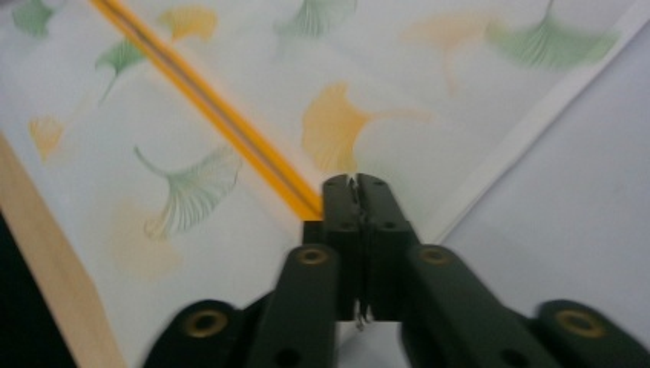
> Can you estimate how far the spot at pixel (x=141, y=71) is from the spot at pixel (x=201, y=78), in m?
~0.047 metres.
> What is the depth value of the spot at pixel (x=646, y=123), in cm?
~14.0 centimetres.
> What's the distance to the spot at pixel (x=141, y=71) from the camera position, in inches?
~8.4 inches.
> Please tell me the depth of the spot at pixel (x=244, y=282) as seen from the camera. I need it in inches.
~5.2 inches.
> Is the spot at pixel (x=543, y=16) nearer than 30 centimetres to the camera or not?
Yes.
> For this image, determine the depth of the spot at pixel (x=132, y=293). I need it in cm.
~14.2 centimetres.
